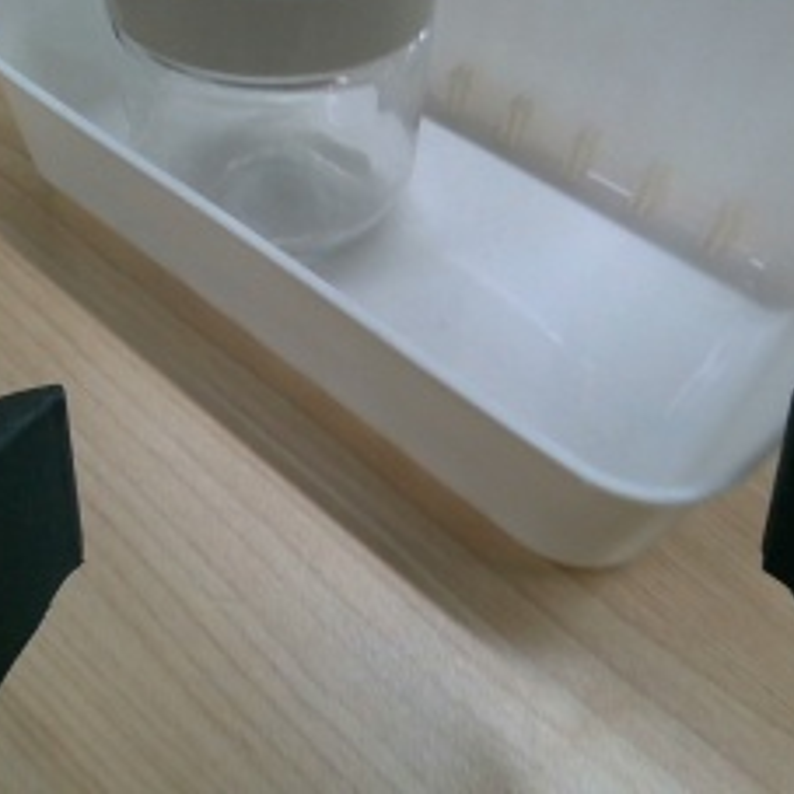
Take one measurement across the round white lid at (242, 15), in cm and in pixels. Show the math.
True span: about 6.9 cm
Edges: (113, 15), (428, 15)
Apparent span = 428 - 113 = 315 px
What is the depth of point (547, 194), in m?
0.248
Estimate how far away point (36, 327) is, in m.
0.208
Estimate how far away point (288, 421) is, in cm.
19.4
